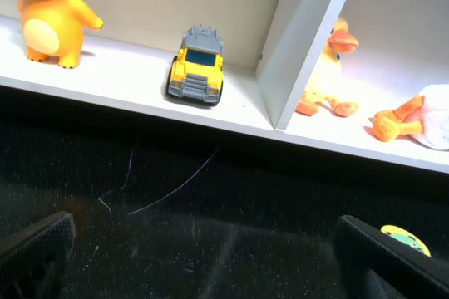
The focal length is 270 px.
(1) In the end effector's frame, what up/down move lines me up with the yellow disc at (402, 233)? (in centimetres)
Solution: Down 17.6 centimetres.
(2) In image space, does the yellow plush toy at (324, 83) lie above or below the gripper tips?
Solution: Above.
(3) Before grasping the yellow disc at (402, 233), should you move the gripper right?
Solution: Yes.
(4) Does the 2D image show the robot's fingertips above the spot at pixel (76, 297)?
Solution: Yes.
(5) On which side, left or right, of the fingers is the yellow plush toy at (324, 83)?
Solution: Right.
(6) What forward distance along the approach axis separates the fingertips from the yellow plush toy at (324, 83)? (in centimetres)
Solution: 28.8 centimetres.
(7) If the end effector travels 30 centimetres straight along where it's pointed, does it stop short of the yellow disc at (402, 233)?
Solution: No.
